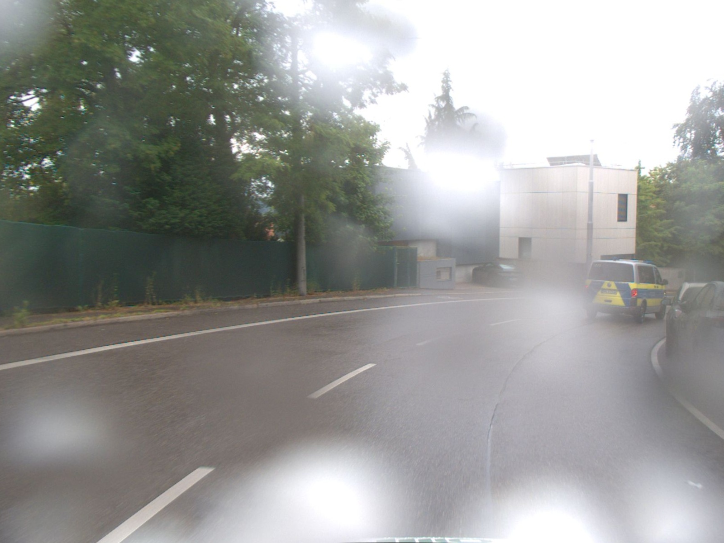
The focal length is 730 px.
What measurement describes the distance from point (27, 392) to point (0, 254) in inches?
292

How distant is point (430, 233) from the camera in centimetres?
3958

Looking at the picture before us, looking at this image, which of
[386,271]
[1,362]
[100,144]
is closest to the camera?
[1,362]

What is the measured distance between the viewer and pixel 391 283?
31.0 meters

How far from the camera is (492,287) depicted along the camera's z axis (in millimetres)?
36726

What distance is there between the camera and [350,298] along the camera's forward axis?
25498 millimetres

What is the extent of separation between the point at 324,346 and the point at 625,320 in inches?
553

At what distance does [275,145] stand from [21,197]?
289 inches

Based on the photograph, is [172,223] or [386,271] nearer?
[172,223]

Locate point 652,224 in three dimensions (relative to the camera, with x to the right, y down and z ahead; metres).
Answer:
(21.48, -3.31, 53.04)

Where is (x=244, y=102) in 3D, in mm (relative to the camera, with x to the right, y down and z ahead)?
(-3576, -4898, 22405)

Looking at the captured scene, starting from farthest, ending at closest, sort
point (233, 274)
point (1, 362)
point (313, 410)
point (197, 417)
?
point (233, 274) → point (1, 362) → point (313, 410) → point (197, 417)

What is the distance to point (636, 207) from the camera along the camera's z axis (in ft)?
173

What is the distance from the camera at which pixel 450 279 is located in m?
34.6

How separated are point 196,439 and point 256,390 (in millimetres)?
2364

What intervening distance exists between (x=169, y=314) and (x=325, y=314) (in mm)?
4365

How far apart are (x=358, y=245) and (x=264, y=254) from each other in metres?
5.13

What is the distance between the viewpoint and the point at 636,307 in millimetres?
22779

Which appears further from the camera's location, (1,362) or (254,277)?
(254,277)

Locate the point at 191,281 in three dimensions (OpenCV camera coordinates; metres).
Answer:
(-4.72, 0.26, 20.51)

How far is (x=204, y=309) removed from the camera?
18.5 meters

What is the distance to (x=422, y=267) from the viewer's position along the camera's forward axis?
108 feet
